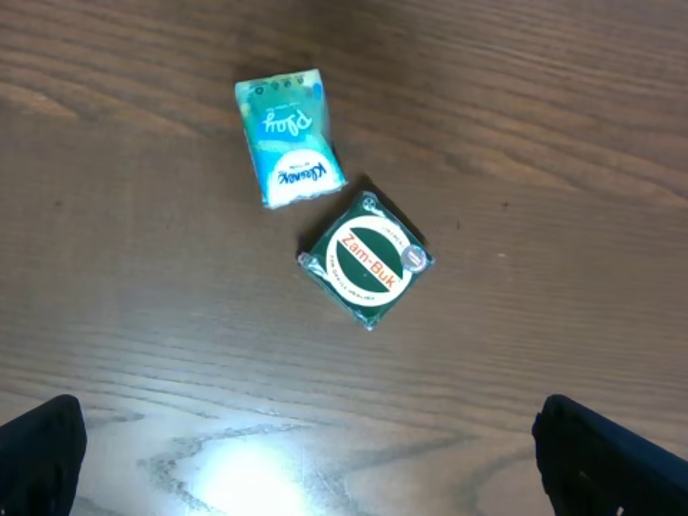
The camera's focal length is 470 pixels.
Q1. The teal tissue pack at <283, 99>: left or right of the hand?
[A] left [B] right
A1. A

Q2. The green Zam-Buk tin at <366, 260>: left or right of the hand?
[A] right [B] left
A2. A

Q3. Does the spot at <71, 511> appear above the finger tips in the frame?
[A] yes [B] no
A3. B

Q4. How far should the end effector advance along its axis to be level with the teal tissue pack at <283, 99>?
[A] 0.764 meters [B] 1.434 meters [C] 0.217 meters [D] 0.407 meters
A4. C

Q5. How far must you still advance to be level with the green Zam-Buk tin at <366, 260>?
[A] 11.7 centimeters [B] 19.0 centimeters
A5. B

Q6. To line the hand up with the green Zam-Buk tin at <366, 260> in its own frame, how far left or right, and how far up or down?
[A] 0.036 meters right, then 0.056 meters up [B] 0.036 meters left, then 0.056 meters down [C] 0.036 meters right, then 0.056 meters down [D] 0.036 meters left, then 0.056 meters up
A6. C

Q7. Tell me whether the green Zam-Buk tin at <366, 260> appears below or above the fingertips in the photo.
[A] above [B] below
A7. A

